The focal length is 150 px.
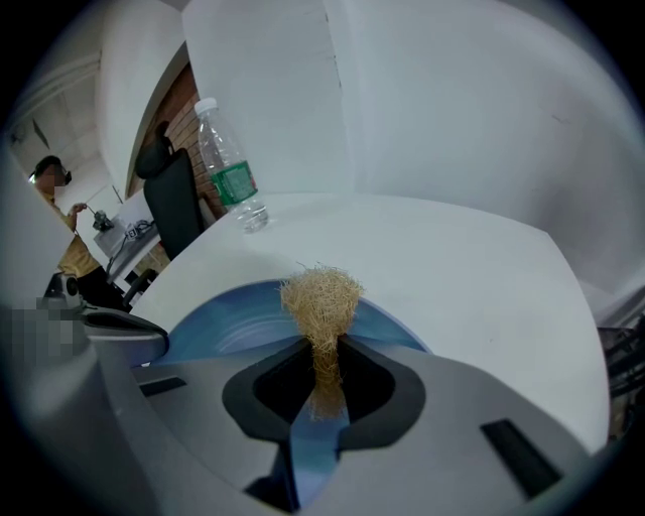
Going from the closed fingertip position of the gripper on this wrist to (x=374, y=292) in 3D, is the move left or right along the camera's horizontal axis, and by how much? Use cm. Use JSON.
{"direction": "right", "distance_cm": 5.3}

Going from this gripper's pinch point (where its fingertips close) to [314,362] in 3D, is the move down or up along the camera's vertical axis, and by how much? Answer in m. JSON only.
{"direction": "down", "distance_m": 0.020}

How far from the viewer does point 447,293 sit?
12.0 centimetres

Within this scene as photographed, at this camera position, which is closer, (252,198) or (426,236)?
(426,236)

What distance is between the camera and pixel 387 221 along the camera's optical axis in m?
0.21

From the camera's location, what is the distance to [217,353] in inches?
4.56

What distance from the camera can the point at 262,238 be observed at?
241mm

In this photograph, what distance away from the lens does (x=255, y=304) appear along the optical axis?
12.6 centimetres

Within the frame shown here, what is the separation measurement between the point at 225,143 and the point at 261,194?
0.25 metres

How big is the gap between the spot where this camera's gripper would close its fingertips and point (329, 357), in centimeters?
2.1

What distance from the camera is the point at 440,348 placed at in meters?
0.09

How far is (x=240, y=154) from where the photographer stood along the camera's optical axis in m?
0.19

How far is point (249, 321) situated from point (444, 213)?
0.993ft

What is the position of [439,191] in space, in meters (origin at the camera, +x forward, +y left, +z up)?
(0.252, -0.230, 0.135)

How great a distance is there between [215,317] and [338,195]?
29.6 cm

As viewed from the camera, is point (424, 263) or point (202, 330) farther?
point (424, 263)

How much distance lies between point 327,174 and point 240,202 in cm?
19.1

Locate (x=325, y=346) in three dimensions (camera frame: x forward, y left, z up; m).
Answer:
(0.095, 0.001, -0.059)

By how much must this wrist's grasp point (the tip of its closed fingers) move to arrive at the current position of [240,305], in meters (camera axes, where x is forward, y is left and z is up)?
(0.017, 0.070, 0.011)

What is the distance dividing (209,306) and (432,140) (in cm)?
39.5

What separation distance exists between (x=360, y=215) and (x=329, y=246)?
3.28 inches

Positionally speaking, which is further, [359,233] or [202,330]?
[359,233]

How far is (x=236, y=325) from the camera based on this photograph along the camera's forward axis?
0.399 feet

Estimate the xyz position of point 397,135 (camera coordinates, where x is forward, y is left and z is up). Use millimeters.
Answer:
(211, -126, 218)

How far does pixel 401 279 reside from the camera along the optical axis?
143mm

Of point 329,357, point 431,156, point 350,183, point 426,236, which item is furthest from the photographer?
point 350,183

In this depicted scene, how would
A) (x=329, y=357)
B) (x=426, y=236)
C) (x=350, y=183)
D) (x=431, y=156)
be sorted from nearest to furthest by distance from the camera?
(x=329, y=357) < (x=426, y=236) < (x=431, y=156) < (x=350, y=183)
